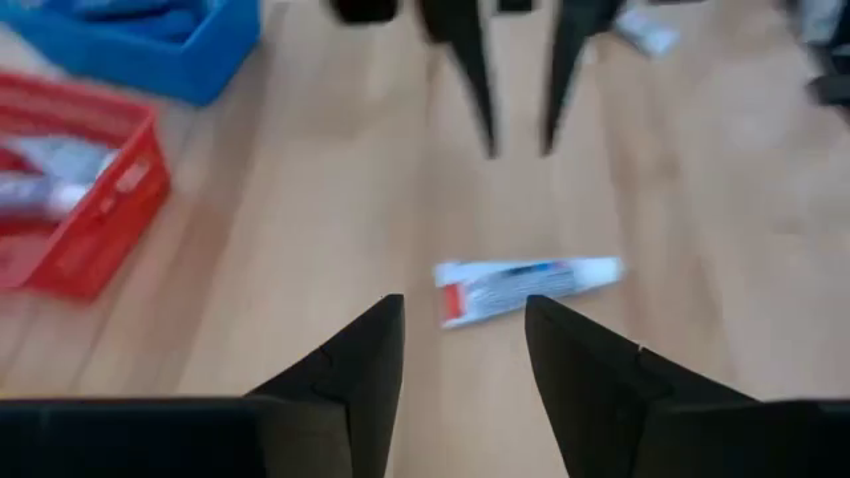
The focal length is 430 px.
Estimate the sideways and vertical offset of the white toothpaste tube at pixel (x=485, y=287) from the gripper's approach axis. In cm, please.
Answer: right: 2.1 cm / down: 4.8 cm
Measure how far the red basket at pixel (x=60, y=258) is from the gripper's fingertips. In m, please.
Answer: 0.200 m
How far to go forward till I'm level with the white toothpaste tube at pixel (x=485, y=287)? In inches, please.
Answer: 4.7 in
